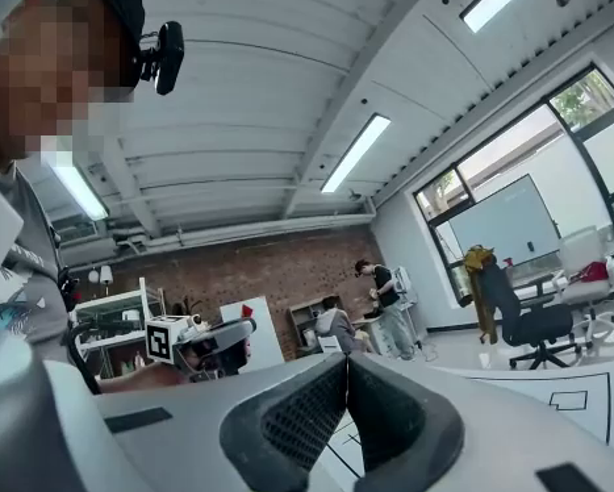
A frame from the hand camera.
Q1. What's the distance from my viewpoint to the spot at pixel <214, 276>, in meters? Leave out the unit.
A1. 2.78

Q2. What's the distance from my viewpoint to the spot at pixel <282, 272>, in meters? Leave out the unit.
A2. 3.11

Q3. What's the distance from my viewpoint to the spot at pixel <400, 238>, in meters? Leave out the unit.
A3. 3.43

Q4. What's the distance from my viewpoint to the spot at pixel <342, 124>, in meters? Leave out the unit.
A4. 1.91

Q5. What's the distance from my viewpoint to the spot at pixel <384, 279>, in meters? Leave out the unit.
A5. 2.53

